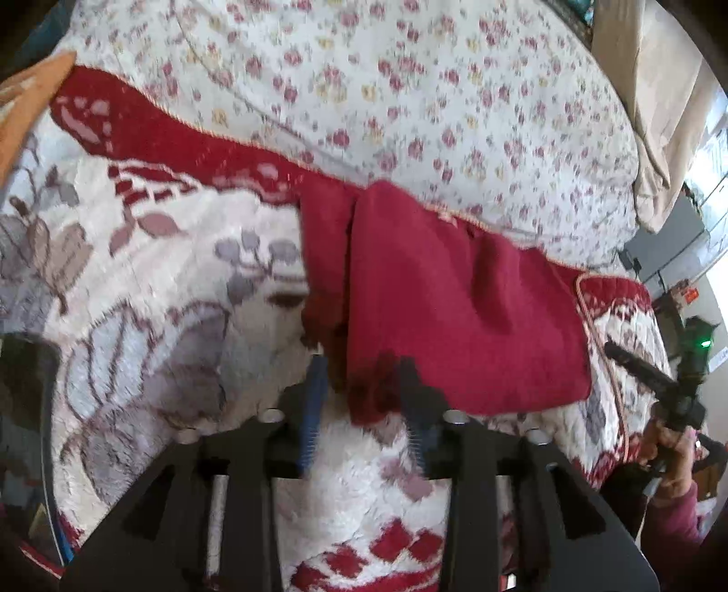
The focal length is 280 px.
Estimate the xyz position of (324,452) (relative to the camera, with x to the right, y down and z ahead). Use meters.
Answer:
(-0.021, 0.090, 0.146)

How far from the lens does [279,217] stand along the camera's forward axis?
0.246 meters

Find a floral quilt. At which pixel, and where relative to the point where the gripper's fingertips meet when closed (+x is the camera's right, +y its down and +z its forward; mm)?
[410,91], offset (72, -334, 190)

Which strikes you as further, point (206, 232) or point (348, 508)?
point (206, 232)

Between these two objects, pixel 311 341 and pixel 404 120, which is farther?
pixel 404 120

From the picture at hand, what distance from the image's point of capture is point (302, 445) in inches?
2.84

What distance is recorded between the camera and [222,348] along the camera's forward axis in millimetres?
153

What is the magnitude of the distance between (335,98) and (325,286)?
283 mm

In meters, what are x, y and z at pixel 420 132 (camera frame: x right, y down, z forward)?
(0.088, -0.245, 0.354)

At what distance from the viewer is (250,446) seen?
6.7 centimetres

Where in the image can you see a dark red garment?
[455,296]

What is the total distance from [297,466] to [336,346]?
115mm

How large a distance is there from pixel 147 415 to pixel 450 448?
0.144 meters

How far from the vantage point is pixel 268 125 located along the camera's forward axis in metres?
0.309

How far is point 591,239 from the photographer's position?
554mm

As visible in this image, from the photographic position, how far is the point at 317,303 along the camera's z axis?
18.7 centimetres

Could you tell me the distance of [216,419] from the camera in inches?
5.07

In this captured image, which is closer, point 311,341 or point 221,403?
point 221,403

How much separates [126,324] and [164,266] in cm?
5.4
